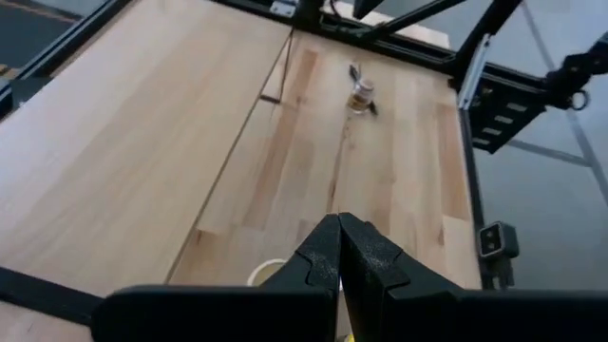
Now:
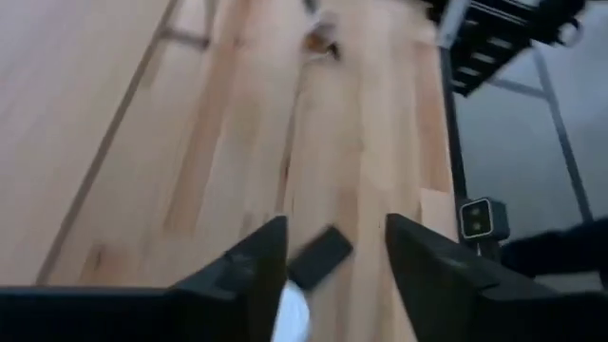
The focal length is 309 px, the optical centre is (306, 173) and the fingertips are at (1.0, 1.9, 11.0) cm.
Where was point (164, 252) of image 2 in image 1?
[243, 240]
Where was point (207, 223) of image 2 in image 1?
[273, 224]
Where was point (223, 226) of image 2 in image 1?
[285, 227]
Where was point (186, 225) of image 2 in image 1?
[259, 224]
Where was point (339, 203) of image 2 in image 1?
[374, 218]
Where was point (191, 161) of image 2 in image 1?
[264, 180]
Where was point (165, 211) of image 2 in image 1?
[244, 212]
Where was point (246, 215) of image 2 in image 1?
[302, 221]
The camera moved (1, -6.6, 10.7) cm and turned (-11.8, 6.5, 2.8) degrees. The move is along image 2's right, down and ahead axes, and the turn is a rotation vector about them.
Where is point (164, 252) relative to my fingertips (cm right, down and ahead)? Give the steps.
Same point in image 1: (243, 240)
Lens distortion: small
With the camera's turn undone = (243, 240) rotated by (11.8, -6.5, -2.8) degrees = (209, 180)
Disparity in y = 180 − 252 = -72 px
Pixels from centre = 180 − 173 = 7 px
Depth = (focal length × move down − pixels from centre × move ahead) ÷ disparity = (309 × (-6.6) − 7 × 10.7) ÷ (-72) = (-2039.4 − 74.9) ÷ (-72) = -2114.3 ÷ (-72) = 29.4 cm
Right of the camera = (x − centre x) × depth ÷ focal length = (164 − 306) × 29.4 ÷ 309 = -13.5 cm
Down from the camera = (y − centre y) × depth ÷ focal length = (252 − 173) × 29.4 ÷ 309 = 7.5 cm
Offset = (right, down, depth) − fingertips = (-13.5, 7.5, 29.4) − (1.0, 1.9, 11.0) = (-14.5, 5.6, 18.4) cm
If I closed now, would that point be between the fingertips? no
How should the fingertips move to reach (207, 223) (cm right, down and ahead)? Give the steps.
Same point in image 1: (273, 224)
Lens distortion: small
With the camera's turn undone = (273, 224) rotated by (11.8, -6.5, -2.8) degrees = (239, 163)
Disparity in y = 163 − 223 = -60 px
Pixels from centre = 163 − 173 = -10 px
Depth = (focal length × move down − pixels from centre × move ahead) ÷ disparity = (309 × (-6.6) − (-10) × 10.7) ÷ (-60) = (-2039.4 − (-107)) ÷ (-60) = -1932.4 ÷ (-60) = 32.2 cm
Right of the camera = (x − centre x) × depth ÷ focal length = (207 − 306) × 32.2 ÷ 309 = -10.3 cm
Down from the camera = (y − centre y) × depth ÷ focal length = (223 − 173) × 32.2 ÷ 309 = 5.2 cm
Offset = (right, down, depth) − fingertips = (-10.3, 5.2, 32.2) − (1.0, 1.9, 11.0) = (-11.3, 3.3, 21.2) cm
If I closed now, would that point be between the fingertips? no
